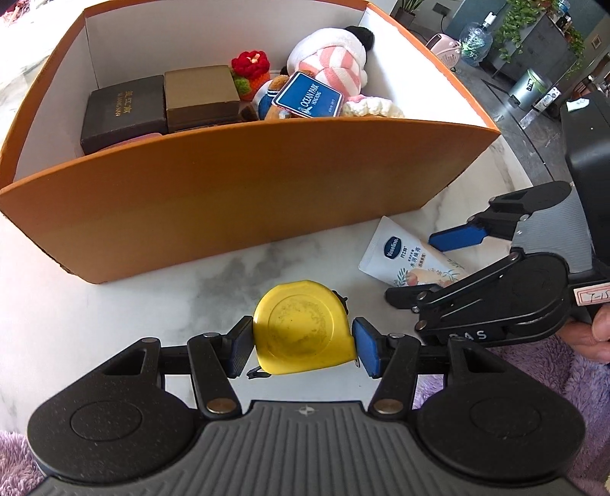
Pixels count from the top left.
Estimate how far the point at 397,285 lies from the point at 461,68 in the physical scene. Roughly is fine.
Approx. 229 centimetres.
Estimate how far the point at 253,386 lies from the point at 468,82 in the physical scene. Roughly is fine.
Approx. 221 centimetres.
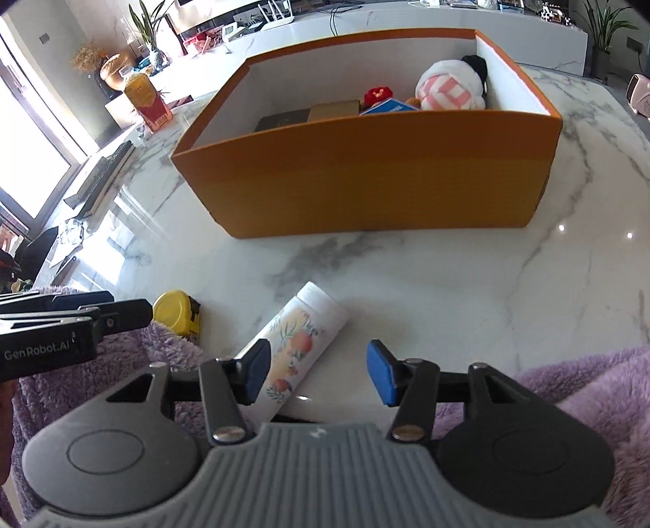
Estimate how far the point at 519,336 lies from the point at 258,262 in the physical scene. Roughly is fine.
Approx. 23 centimetres.
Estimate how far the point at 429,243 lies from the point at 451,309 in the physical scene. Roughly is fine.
Approx. 6 centimetres.
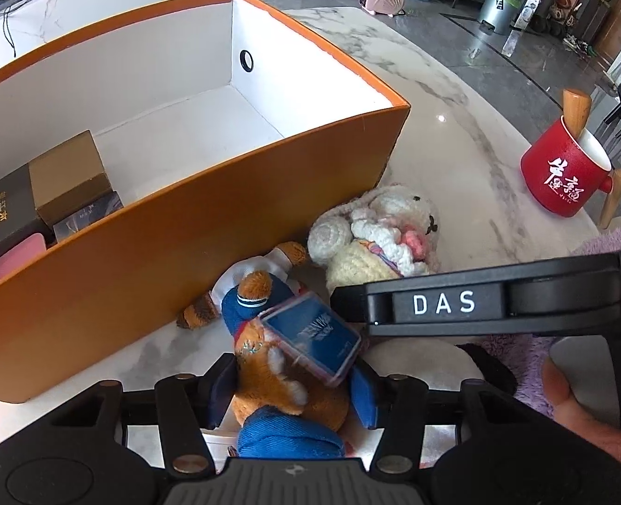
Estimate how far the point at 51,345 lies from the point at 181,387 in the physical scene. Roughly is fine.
Approx. 10 centimetres.
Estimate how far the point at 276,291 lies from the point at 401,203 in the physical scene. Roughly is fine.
Approx. 10 centimetres.
